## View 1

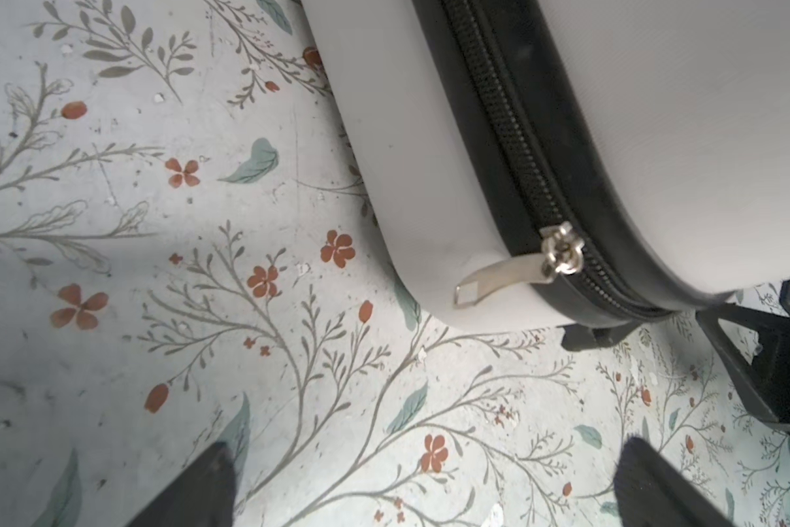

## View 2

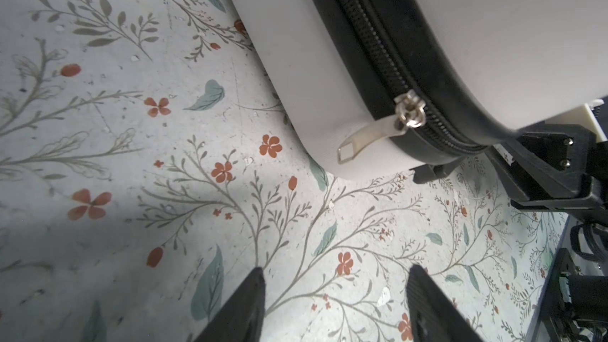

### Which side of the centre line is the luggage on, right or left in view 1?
right

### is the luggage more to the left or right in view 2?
right

